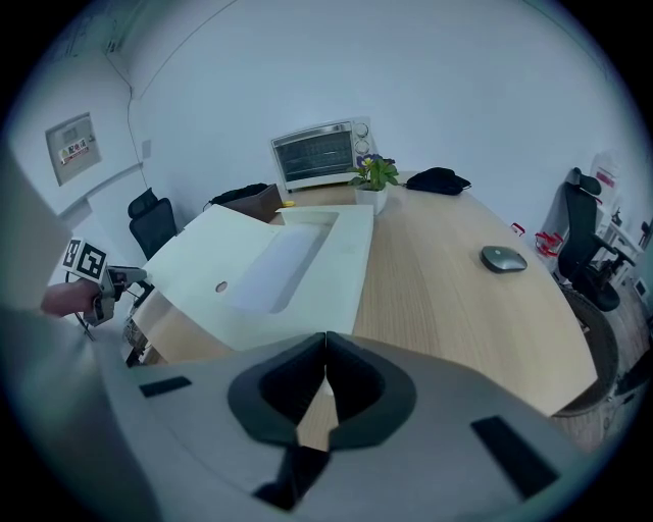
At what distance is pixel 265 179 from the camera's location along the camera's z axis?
3.054 feet

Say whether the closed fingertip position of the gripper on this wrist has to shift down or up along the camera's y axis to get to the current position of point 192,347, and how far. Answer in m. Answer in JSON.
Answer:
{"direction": "down", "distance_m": 0.089}

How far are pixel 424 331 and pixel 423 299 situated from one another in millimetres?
48

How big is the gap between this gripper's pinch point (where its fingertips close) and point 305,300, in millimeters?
42

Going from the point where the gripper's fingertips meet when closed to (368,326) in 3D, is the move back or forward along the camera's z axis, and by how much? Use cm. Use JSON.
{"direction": "forward", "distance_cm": 6.8}

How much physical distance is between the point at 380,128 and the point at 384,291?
2.739 feet

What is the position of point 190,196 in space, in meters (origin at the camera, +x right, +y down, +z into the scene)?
(-1.295, -0.596, 1.131)

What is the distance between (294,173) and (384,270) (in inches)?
24.26

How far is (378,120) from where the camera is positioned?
0.592 meters

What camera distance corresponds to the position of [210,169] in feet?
3.049

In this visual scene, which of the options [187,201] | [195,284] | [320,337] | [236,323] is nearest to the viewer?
[320,337]

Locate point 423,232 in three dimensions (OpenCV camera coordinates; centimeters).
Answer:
(21.0, -5.4, 29.4)

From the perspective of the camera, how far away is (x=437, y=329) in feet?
0.489

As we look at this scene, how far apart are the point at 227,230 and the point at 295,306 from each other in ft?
1.227

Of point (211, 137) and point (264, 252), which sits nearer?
point (264, 252)

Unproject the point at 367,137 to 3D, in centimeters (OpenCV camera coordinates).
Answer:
(15.6, -44.9, 47.1)

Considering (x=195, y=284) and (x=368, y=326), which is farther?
(x=195, y=284)

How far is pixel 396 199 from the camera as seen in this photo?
1.483 ft

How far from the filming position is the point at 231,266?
320mm

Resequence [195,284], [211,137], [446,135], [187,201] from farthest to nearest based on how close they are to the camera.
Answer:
[187,201] → [211,137] → [446,135] → [195,284]

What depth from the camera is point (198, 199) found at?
1.140 meters

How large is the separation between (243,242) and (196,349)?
10.80 inches

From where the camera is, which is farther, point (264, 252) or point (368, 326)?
point (264, 252)

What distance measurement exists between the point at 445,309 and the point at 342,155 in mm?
624

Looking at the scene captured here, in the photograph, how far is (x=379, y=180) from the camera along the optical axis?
313 millimetres

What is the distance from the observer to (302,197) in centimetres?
61.0

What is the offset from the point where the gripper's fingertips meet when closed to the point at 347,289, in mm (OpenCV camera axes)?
(28, -23, 41)
